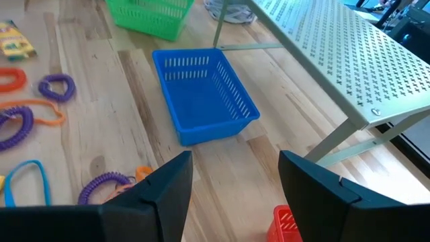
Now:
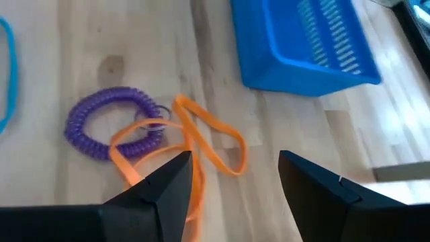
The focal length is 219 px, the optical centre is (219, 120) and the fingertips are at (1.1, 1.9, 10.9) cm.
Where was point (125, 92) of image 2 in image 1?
[107, 175]
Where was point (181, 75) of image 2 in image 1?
[139, 153]
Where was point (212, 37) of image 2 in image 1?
[155, 123]
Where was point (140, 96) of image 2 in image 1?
[116, 175]
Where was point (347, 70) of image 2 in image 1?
[244, 114]
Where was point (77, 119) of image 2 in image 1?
[83, 199]
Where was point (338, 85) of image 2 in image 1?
[240, 126]
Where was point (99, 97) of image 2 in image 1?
[92, 183]
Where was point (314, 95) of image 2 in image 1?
[233, 134]
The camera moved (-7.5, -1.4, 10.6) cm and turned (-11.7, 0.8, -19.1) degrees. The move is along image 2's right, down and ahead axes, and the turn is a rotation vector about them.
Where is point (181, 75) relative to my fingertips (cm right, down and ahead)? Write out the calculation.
Same point in image 1: (139, 153)
Lens distortion: small
Without the rotation = (139, 153) rotated by (11.7, -0.8, 19.1) degrees = (136, 80)
Shift in x = 136 - 181 = -45 px
Pixels from centre = 136 - 219 = -83 px
Depth = (focal length * move right - pixels from centre * move ahead) / shift = (219 * (-7.5) - (-83) * 10.6) / (-45) = (-1642.5 - (-879.8)) / (-45) = -762.7 / (-45) = 16.9 cm
Right of the camera = (x - centre x) * depth / focal length = (181 - 219) * 16.9 / 219 = -2.9 cm
Down from the camera = (y - centre y) * depth / focal length = (75 - 120) * 16.9 / 219 = -3.5 cm
From the fingertips = (right, down, depth) - fingertips = (-2.9, -3.5, 16.9) - (1.1, 1.9, 10.9) = (-4.0, -5.4, 6.0) cm
Would the fingertips close on that exact spot? no
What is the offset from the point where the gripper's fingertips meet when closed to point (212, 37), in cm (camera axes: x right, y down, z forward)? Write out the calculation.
Same point in image 1: (155, 123)
Lens distortion: small
Without the rotation = (155, 123) rotated by (11.7, -0.8, 19.1) degrees = (160, 56)
Shift in x = 160 - 212 = -52 px
Pixels from centre = 160 - 219 = -59 px
Depth = (focal length * move right - pixels from centre * move ahead) / shift = (219 * (-7.5) - (-59) * 10.6) / (-52) = (-1642.5 - (-625.4)) / (-52) = -1017.1 / (-52) = 19.6 cm
Right of the camera = (x - centre x) * depth / focal length = (212 - 219) * 19.6 / 219 = -0.6 cm
Down from the camera = (y - centre y) * depth / focal length = (37 - 120) * 19.6 / 219 = -7.4 cm
From the fingertips = (right, down, depth) - fingertips = (-0.6, -7.4, 19.6) - (1.1, 1.9, 10.9) = (-1.7, -9.3, 8.7) cm
Would the fingertips close on that exact spot? no
